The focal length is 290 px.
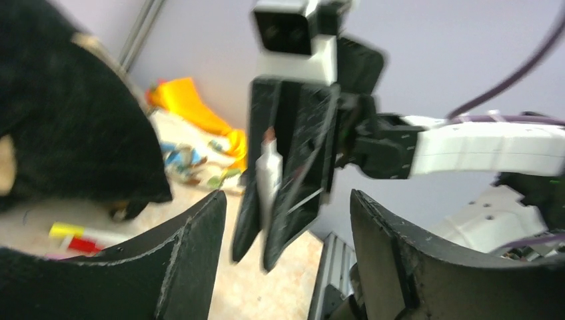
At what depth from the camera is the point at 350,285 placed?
61.0cm

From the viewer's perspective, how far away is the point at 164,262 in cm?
7.5

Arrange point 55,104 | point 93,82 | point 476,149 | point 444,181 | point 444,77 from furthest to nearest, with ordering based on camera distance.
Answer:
1. point 444,181
2. point 444,77
3. point 476,149
4. point 93,82
5. point 55,104

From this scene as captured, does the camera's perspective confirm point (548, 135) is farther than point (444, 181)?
No

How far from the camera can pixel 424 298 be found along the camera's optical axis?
0.218ft

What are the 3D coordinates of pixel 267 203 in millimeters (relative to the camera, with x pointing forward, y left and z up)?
(176, 12, -26)

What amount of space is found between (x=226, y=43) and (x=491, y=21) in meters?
0.583

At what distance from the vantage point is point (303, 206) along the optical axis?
0.218m

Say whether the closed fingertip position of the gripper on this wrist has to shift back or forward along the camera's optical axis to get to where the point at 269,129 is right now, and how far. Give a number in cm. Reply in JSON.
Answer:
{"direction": "forward", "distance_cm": 4.6}

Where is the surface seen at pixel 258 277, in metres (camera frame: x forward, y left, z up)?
(0.464, 0.046, -0.190)

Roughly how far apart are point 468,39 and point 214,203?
66.8 cm

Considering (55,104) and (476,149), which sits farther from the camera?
(476,149)

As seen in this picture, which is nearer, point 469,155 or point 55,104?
point 55,104

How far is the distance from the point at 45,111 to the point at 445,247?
30.3 centimetres

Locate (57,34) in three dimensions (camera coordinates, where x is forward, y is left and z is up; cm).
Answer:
(28.1, 22.7, 12.4)

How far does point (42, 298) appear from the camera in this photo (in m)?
0.042

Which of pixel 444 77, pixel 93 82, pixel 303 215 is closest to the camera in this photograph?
pixel 303 215

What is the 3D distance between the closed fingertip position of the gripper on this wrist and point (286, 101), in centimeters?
8.6

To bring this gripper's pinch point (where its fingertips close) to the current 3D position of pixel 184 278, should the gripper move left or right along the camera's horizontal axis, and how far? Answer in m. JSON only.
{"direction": "left", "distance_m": 0.032}

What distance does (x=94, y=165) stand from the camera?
292 millimetres

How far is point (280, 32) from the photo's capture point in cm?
19.7

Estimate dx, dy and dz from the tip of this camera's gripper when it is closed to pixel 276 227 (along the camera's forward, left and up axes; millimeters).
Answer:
(20, 7, -20)

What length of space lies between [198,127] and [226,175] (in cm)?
14.8

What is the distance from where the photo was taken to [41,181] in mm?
262

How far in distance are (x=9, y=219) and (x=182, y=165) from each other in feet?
0.787

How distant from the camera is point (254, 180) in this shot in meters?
0.184

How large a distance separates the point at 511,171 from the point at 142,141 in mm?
429
